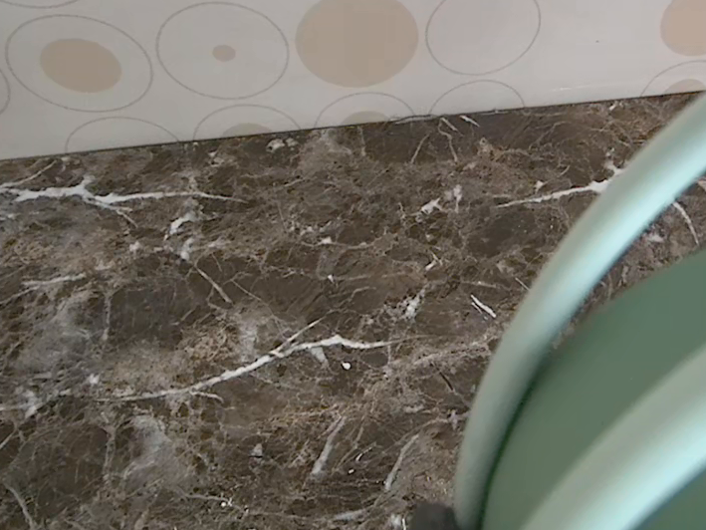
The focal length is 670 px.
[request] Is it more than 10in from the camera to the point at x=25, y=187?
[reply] yes
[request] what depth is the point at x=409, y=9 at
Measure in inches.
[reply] 21.2in
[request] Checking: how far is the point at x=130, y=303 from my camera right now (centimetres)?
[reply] 58.9cm
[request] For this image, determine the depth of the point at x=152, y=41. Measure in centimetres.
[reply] 55.8cm
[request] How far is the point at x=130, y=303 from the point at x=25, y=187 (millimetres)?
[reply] 152mm
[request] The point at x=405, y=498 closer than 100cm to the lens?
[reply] yes
